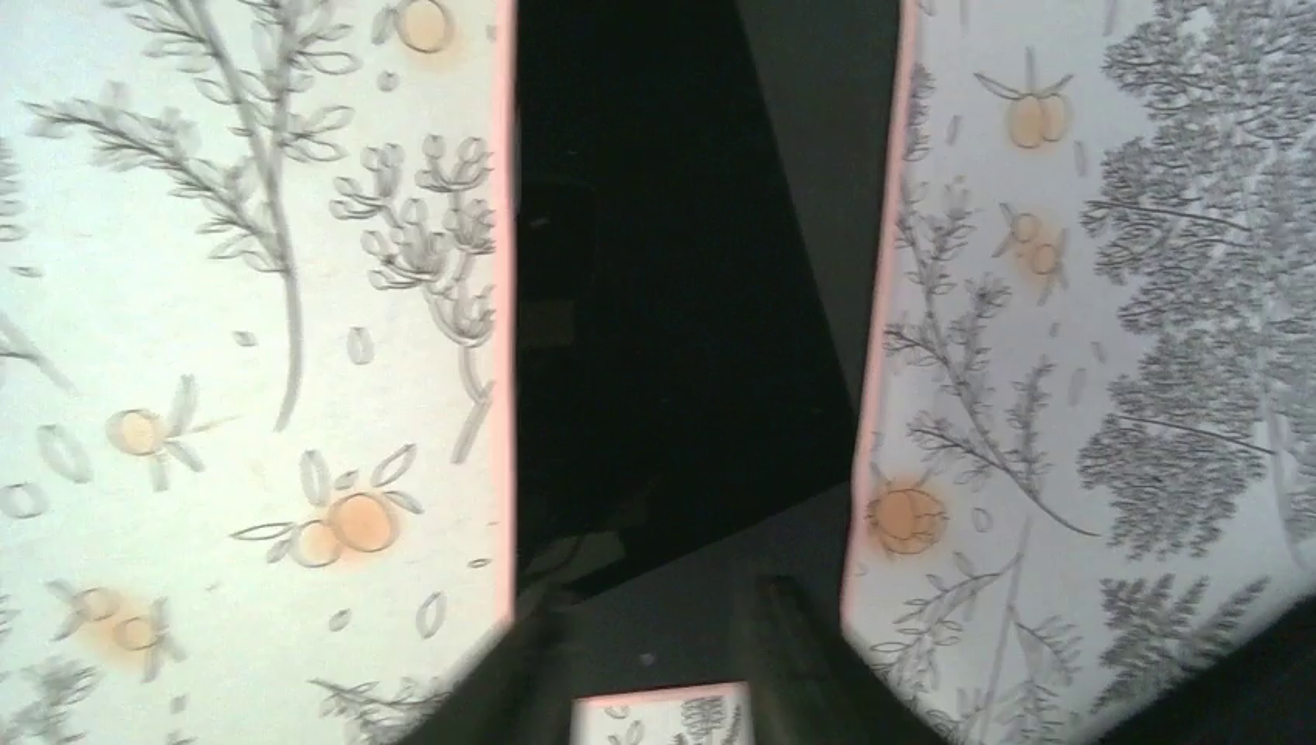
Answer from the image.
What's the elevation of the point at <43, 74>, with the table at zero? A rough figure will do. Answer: About 0 mm.
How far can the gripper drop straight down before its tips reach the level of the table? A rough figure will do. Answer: About 47 mm.
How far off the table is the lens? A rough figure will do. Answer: About 132 mm.
